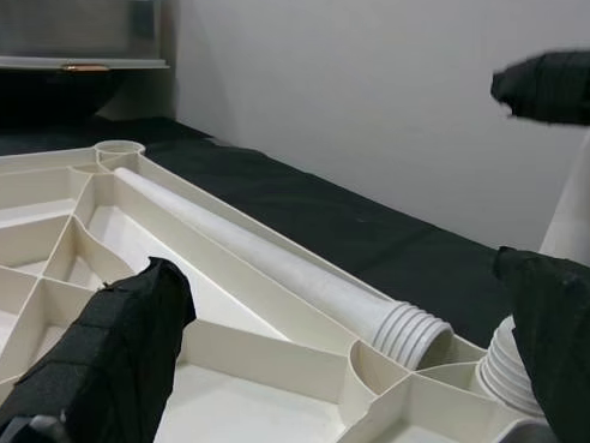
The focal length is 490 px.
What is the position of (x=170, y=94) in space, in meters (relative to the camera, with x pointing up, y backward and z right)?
(0.214, -0.825, -0.209)

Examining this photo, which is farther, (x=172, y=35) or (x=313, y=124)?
(x=172, y=35)

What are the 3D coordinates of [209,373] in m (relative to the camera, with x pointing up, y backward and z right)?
(-0.088, -0.280, -0.050)

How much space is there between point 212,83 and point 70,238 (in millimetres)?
470

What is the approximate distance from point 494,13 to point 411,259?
26.0 cm

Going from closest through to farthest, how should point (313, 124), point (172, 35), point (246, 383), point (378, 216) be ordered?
point (246, 383) → point (378, 216) → point (313, 124) → point (172, 35)

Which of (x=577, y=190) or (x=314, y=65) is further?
(x=314, y=65)

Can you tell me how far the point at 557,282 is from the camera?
0.079 metres

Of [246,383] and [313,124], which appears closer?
[246,383]

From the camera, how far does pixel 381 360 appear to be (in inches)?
10.59

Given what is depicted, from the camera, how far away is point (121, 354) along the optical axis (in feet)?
0.228

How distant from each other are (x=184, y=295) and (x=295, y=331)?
21.7 cm

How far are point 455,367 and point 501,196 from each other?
29.7cm

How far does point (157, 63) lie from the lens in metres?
0.788

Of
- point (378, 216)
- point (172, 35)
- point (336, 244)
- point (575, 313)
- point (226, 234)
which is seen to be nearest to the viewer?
point (575, 313)

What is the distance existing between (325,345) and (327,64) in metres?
0.427

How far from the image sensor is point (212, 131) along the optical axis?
78.6cm

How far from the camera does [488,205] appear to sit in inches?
20.43

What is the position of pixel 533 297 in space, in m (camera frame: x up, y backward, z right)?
(-0.014, -0.086, 0.043)

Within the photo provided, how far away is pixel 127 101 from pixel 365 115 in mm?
494

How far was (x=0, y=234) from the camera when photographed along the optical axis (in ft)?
1.139

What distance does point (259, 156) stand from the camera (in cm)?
69.8

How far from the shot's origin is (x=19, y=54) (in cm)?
66.3
